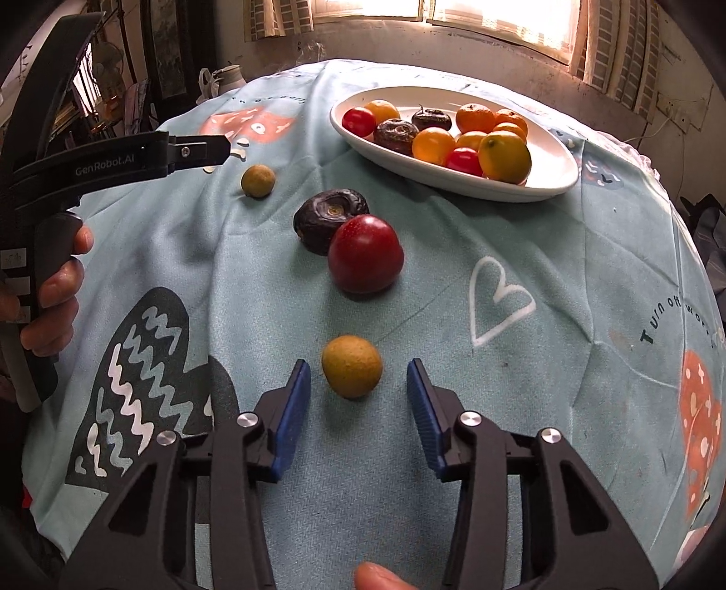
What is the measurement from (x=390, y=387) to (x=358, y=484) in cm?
4.7

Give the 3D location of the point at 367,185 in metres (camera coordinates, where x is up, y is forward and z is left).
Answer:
(0.086, 0.204, -0.006)

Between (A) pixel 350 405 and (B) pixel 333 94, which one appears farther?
(B) pixel 333 94

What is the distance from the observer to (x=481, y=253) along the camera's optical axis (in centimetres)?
15.1

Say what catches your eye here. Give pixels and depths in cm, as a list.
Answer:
- white oval ceramic plate (556, 170): 20.8 cm
- glossy red round fruit (365, 260): 13.1 cm
- small tan round fruit (352, 366): 10.8 cm
- dark wrinkled fruit (326, 216): 16.0 cm

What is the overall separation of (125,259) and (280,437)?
0.209 metres

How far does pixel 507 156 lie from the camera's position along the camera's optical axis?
0.141m

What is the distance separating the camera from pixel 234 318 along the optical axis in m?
0.136

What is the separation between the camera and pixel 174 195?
212 millimetres

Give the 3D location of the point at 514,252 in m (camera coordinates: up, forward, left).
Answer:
(0.028, 0.161, -0.101)

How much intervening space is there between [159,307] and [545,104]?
1.211 m

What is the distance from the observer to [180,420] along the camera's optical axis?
109 mm

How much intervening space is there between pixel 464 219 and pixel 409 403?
12.1cm

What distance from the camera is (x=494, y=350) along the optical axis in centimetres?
12.7

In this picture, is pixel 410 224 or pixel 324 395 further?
pixel 410 224

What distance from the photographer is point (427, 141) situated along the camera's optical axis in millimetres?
188

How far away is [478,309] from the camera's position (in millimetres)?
141

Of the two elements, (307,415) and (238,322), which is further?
(238,322)
